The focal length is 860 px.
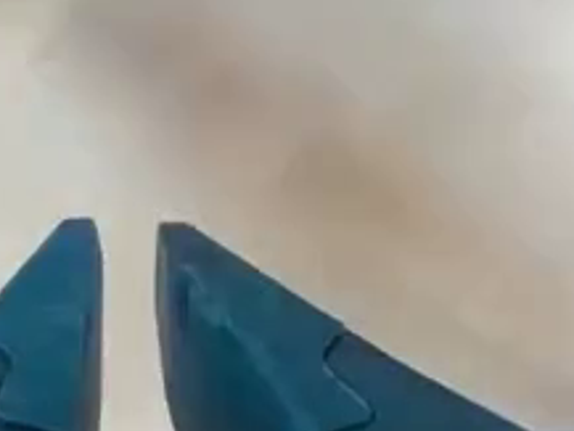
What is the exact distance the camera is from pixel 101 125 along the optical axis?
134 mm

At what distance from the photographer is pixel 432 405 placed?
0.07m

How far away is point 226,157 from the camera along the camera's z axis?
13.2cm

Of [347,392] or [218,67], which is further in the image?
[218,67]

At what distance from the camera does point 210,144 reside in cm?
13.2

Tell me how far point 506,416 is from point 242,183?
0.05m

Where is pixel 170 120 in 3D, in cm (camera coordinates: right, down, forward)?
(-1.8, -1.4, 13.2)

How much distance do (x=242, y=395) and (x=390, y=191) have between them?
0.06 m

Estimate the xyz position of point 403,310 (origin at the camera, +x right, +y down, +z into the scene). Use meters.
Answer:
(0.015, 0.013, 0.132)

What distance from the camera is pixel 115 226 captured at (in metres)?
0.14

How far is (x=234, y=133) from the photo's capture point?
13.2 centimetres

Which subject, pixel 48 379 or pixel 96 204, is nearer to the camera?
pixel 48 379

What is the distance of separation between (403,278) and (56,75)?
6.0 centimetres

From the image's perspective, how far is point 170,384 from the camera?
0.10 m

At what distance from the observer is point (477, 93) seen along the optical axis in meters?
0.13

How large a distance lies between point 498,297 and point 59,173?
0.217 ft

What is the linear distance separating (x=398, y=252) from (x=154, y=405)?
4.4 centimetres

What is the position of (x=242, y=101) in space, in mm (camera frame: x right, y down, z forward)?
(-7, -17, 131)

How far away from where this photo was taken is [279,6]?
0.423ft

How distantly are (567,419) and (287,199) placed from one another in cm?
4.6

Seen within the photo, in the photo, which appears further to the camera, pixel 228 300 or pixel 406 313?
pixel 406 313
